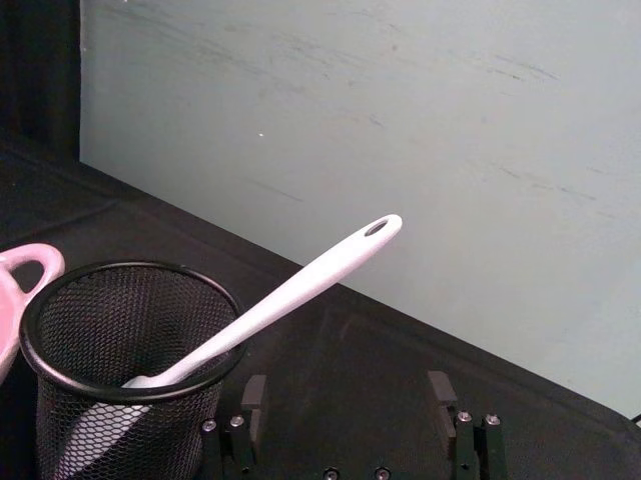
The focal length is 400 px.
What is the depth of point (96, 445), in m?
0.151
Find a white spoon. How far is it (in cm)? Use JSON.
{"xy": [90, 440], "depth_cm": 15.1}
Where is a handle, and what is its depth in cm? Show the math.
Pixel: (351, 254)
Opposite edges: (271, 292), (286, 313)
Apparent span = √((286 - 271)² + (313 - 292)²) = 26 px
Actual span ≈ 1.0 cm
Depth = focal length · actual span / apparent span = 400 · 1.0 / 26 = 15.4 cm
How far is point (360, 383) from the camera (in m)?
0.320
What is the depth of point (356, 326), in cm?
38.0
